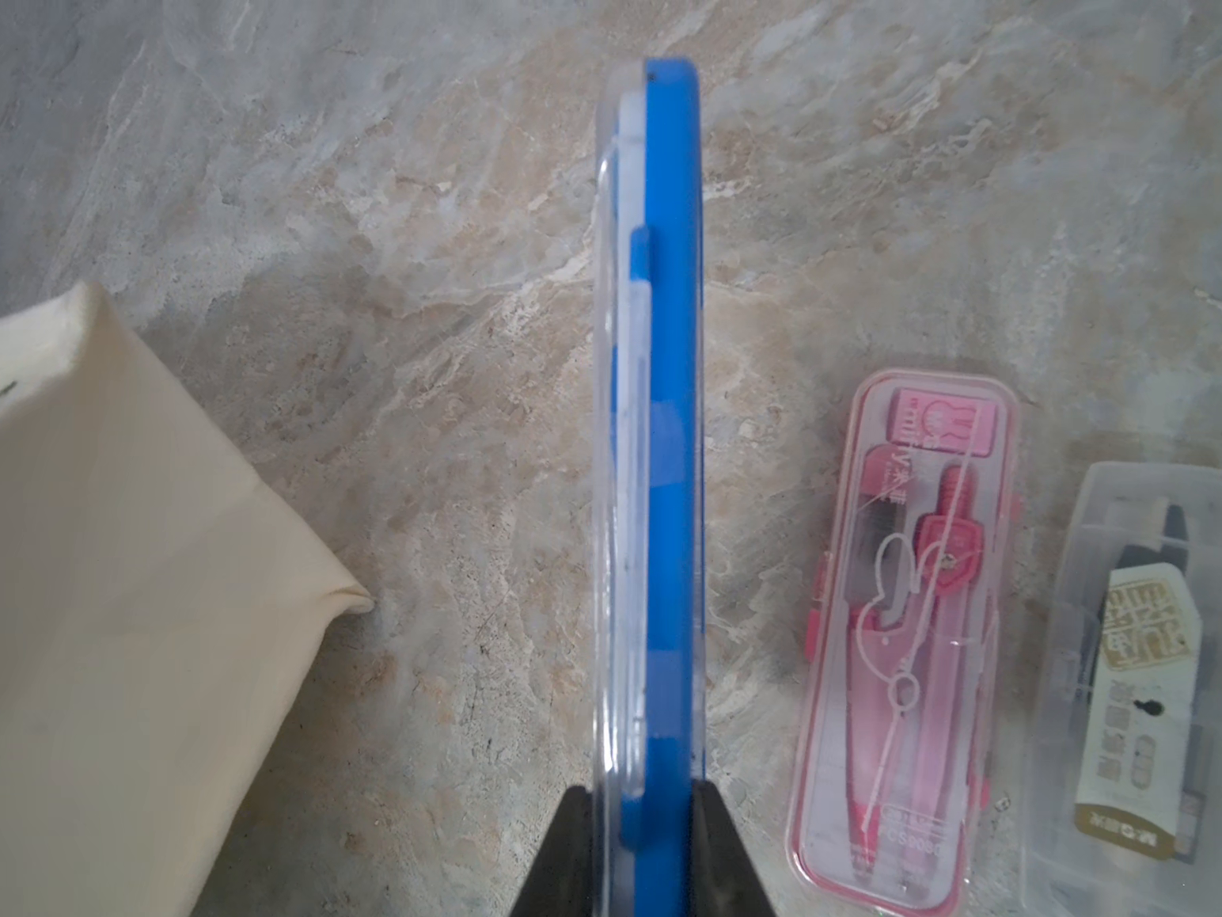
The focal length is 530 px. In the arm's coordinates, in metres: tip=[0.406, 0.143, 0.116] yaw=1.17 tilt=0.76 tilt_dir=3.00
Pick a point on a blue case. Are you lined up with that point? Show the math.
Blue case: pixel (648, 215)
Where the gripper would land if it went straight down: (638, 803)
Error right in the picture ≈ 0.009 m
Error up in the picture ≈ 0.085 m
Picture right, in the arm's axes = (cos(yaw), sin(yaw)) = (cos(1.17), sin(1.17)) = (0.390, 0.921)
Picture up, in the arm's axes = (-sin(yaw), cos(yaw)) = (-0.921, 0.390)
Move = error right × picture right + error up × picture up = 0.009 × (0.390, 0.921) + 0.085 × (-0.921, 0.390) = (-0.075, 0.041) m
New position = tip + move = (0.406, 0.143) + (-0.075, 0.041) = (0.331, 0.184) m
Length of the move = √((-0.075)² + 0.041²) = 0.085 m
Lined up (within 0.02 m)? 0.085 ≥ 0.02, so no
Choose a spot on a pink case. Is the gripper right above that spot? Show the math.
Pink case: pixel (890, 793)
Where the gripper would land if it went straight down: (638, 803)
Error right in the picture ≈ 0.059 m
Error up in the picture ≈ -0.014 m
Picture right, in the arm's axes = (cos(yaw), sin(yaw)) = (cos(1.17), sin(1.17)) = (0.390, 0.921)
Picture up, in the arm's axes = (-sin(yaw), cos(yaw)) = (-0.921, 0.390)
Move = error right × picture right + error up × picture up = 0.059 × (0.390, 0.921) + (-0.014) × (-0.921, 0.390) = (0.036, 0.049) m
New position = tip + move = (0.406, 0.143) + (0.036, 0.049) = (0.442, 0.192) m
Length of the move = √(0.036² + 0.049²) = 0.061 m
Lined up (within 0.02 m)? 0.061 ≥ 0.02, so no
